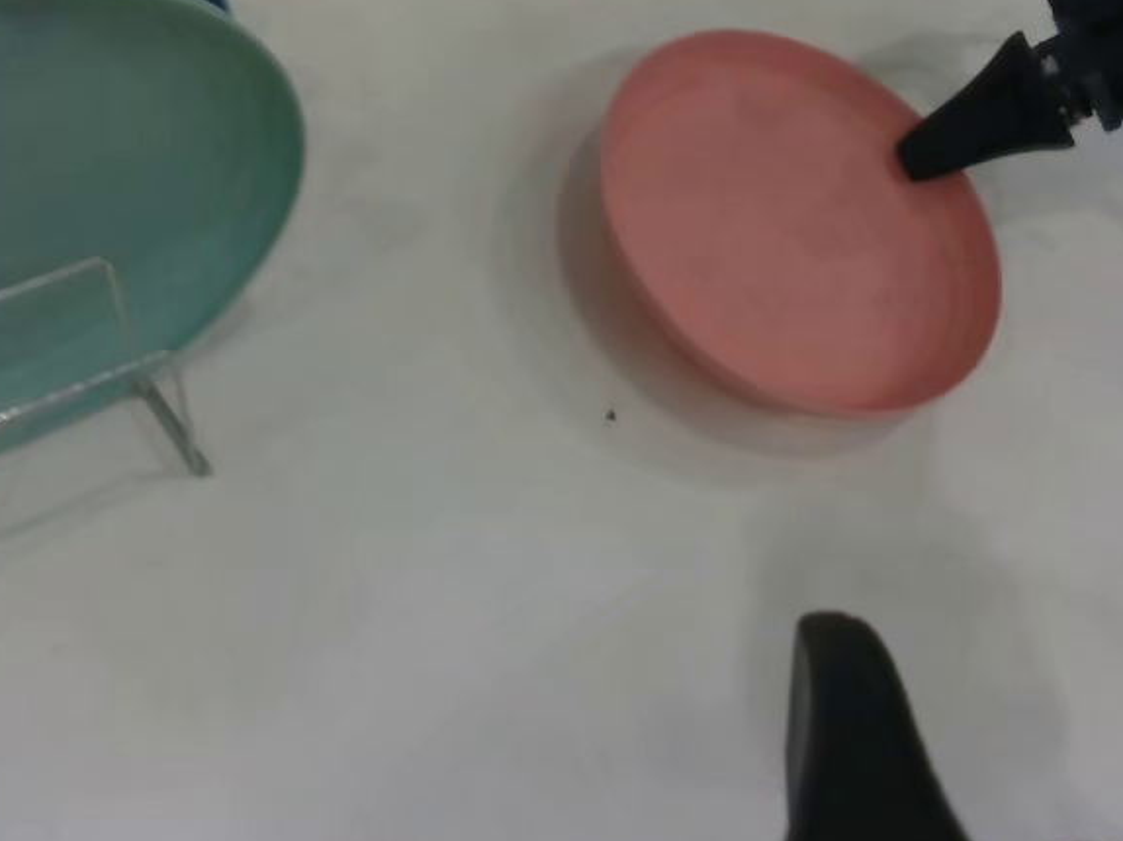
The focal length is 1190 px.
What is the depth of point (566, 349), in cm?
51.1
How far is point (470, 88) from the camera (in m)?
0.554
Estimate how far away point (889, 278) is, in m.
0.575
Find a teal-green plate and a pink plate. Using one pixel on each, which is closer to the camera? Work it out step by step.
Teal-green plate: at (124, 130), depth ~ 34.4 cm
Pink plate: at (832, 284), depth ~ 56.3 cm
Depths: 34.4 < 56.3
Closer: teal-green plate
